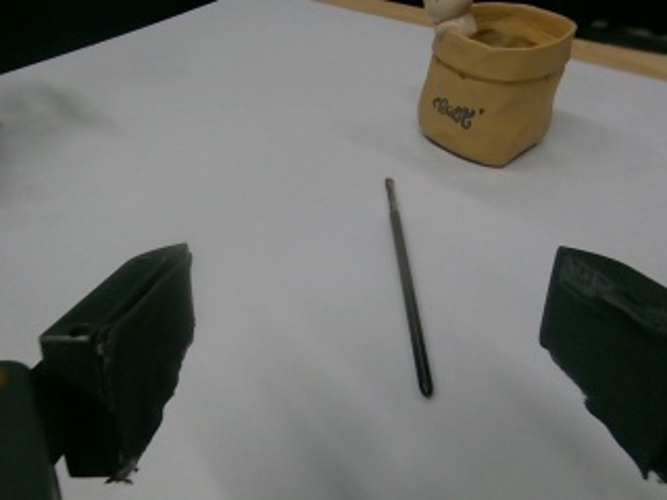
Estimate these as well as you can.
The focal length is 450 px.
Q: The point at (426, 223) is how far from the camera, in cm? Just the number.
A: 26.3
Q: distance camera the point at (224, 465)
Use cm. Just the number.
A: 17.4
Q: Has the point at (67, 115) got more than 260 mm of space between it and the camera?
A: Yep.
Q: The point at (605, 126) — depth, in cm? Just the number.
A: 31.9
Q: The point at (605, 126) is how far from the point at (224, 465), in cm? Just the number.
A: 32.3
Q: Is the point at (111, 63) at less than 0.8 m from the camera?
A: Yep.
